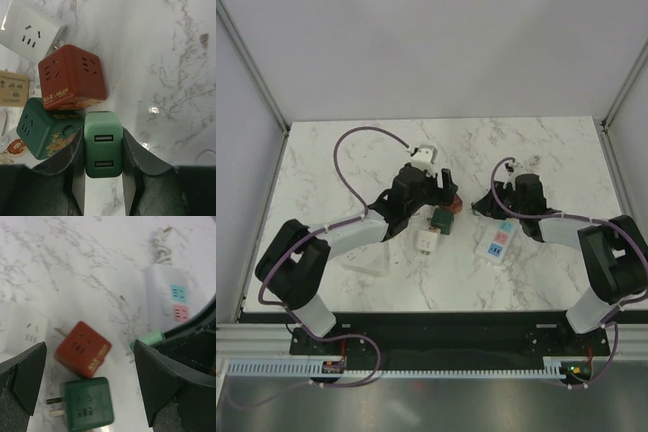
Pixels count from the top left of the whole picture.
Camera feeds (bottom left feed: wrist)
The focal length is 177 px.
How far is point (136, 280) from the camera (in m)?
0.36
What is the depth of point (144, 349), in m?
0.12
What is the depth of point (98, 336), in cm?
23.6
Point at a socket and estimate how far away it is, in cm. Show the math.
Location: (168, 297)
Opposite edges: (147, 299), (189, 295)
Span in pixels = √((189 - 147)² + (299 - 295)²) = 42 px
Actual span ≈ 8.0 cm
Distance = focal length × actual span / span in pixels = 177 × 8.0 / 42 = 33.7 cm
